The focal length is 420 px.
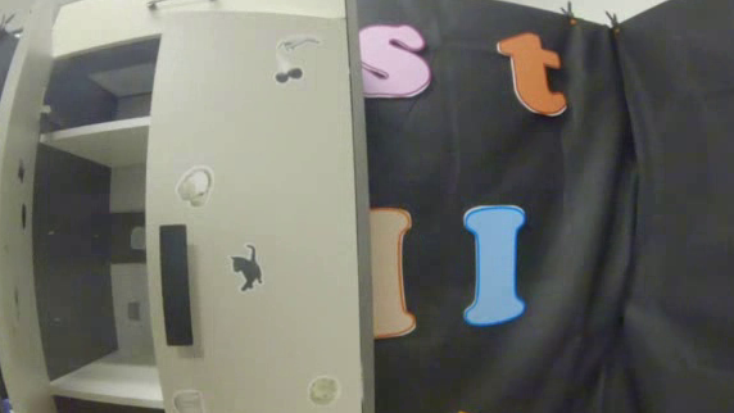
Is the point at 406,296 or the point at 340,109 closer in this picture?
the point at 340,109

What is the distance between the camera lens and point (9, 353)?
323 mm

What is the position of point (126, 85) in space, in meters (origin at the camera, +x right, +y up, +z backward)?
(-0.461, 0.287, -0.676)

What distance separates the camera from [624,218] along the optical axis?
96.2 centimetres

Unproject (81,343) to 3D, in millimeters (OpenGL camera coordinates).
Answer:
(-498, -256, -551)

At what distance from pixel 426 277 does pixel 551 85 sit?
671 millimetres

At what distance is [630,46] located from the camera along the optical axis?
3.273ft

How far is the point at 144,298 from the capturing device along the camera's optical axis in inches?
26.80

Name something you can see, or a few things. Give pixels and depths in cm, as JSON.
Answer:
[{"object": "door", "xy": [10, 234], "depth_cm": 37.2}]

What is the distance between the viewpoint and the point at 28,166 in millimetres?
429

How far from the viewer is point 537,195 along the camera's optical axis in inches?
36.67

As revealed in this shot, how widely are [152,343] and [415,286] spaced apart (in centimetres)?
56.2

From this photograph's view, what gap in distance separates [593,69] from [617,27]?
0.918 feet

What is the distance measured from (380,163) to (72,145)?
1.981 feet

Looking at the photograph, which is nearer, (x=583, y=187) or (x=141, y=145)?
(x=141, y=145)

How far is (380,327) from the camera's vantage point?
2.767 feet

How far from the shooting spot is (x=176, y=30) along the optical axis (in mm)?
413

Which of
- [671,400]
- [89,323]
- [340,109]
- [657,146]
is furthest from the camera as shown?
[657,146]
